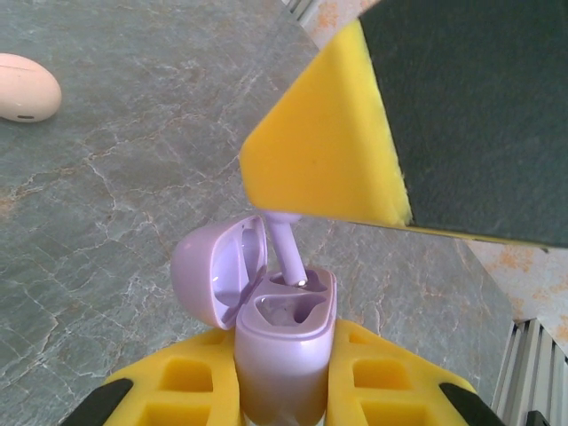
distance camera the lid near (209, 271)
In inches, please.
2.7 inches.
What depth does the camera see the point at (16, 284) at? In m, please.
0.184 meters.
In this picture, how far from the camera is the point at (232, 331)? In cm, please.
8.1 centimeters.
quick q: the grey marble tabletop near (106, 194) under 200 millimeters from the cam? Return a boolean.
False
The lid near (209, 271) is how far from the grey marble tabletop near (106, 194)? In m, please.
0.206 meters.
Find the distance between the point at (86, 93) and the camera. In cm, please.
27.8 centimeters.
